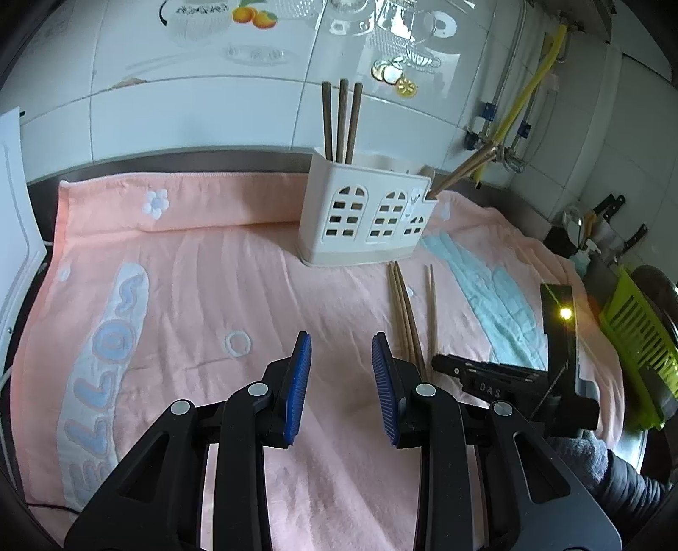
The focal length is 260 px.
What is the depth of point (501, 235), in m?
0.571
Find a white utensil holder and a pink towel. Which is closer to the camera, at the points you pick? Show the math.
White utensil holder: pixel (365, 214), depth: about 31.5 cm
Pink towel: pixel (191, 297), depth: about 25.4 cm
Depths: 25.4 < 31.5
Answer: pink towel
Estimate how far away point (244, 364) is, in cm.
21.6
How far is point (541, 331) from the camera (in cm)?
35.6
